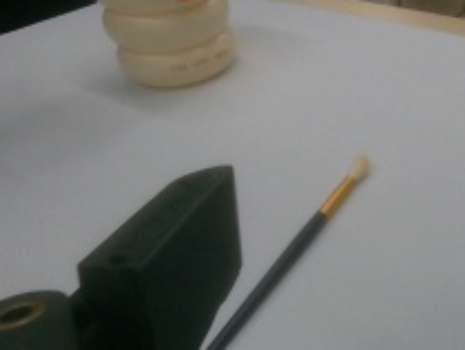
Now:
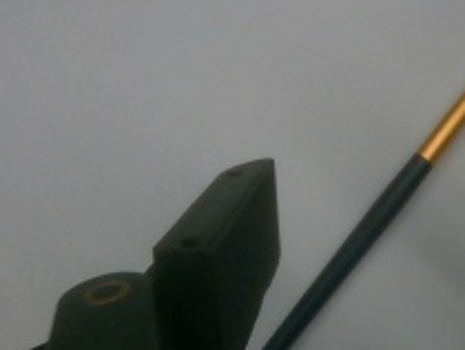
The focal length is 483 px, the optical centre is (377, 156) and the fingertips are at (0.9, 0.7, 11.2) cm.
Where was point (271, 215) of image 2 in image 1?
[229, 223]
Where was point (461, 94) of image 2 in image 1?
[339, 184]
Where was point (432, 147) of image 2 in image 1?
[326, 207]
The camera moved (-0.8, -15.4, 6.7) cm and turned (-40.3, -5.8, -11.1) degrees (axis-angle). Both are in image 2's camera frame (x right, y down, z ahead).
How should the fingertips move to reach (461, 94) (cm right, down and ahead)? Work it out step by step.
Same point in image 1: (339, 184)
Lens distortion: small
Corrected for the turn = (339, 184) rotated by (40.3, 5.8, 11.1) degrees = (421, -210)
Shift in y = -210 - 94 = -304 px
Pixels from centre = -210 - 156 = -366 px
Depth = (focal length * move down - pixels from centre * move ahead) / shift = (483 * (-15.4) - (-366) * 6.7) / (-304) = (-7438.2 - (-2452.2)) / (-304) = -4986 / (-304) = 16.4 cm
Right of the camera = (x - centre x) * depth / focal length = (461 - 377) * 16.4 / 483 = 2.9 cm
Down from the camera = (y - centre y) * depth / focal length = (94 - 156) * 16.4 / 483 = -2.1 cm
From the fingertips = (right, down, depth) - fingertips = (2.9, -2.1, 16.4) - (0.9, 0.7, 11.2) = (2.0, -2.8, 5.2) cm
Would the fingertips close on that exact spot? no
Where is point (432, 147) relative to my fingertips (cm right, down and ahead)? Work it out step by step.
Same point in image 1: (326, 207)
Lens distortion: small
Corrected for the turn = (326, 207) rotated by (40.3, 5.8, 11.1) degrees = (400, -179)
Shift in y = -179 - 147 = -326 px
Pixels from centre = -179 - 156 = -335 px
Depth = (focal length * move down - pixels from centre * move ahead) / shift = (483 * (-15.4) - (-335) * 6.7) / (-326) = (-7438.2 - (-2244.5)) / (-326) = -5193.7 / (-326) = 15.9 cm
Right of the camera = (x - centre x) * depth / focal length = (432 - 377) * 15.9 / 483 = 1.8 cm
Down from the camera = (y - centre y) * depth / focal length = (147 - 156) * 15.9 / 483 = -0.3 cm
From the fingertips = (right, down, depth) - fingertips = (1.8, -0.3, 15.9) - (0.9, 0.7, 11.2) = (0.9, -1.0, 4.7) cm
Would the fingertips close on that exact spot? no
